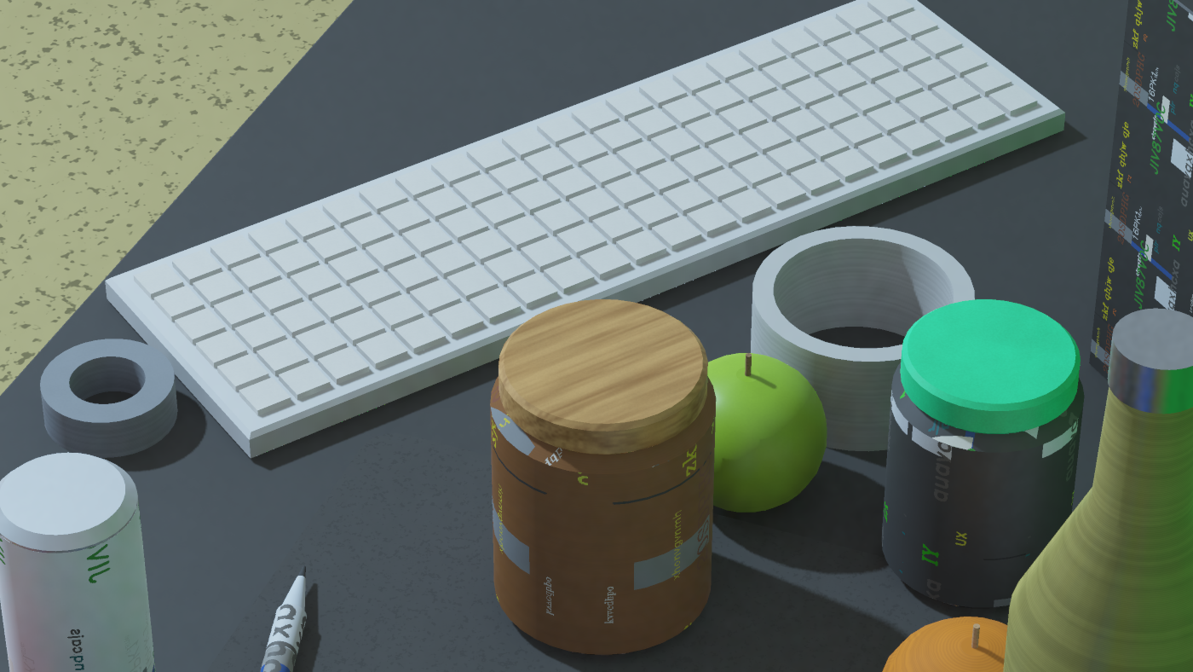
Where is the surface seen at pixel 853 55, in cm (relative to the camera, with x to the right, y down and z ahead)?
(12.2, -13.3, 173.4)

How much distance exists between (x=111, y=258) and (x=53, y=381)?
1.413 metres

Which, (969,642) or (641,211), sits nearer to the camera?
(969,642)

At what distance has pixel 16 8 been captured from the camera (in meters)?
3.225

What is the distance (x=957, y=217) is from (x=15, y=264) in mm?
1419

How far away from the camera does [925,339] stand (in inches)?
55.87

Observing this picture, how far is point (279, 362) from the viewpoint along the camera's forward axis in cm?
155.1

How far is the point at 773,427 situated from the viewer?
1462 millimetres

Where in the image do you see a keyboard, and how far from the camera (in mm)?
(573, 215), 1633 mm

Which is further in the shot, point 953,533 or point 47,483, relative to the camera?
point 953,533

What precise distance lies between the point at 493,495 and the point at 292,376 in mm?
158

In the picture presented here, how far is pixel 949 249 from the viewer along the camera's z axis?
164.2 cm

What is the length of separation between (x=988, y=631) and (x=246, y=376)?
36.2 centimetres

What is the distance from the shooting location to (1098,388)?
5.133ft

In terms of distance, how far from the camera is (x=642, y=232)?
1.624 m

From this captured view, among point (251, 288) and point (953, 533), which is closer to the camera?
point (953, 533)

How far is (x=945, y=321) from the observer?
1.428m

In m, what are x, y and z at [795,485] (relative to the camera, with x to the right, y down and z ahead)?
(0.080, 0.060, 1.476)
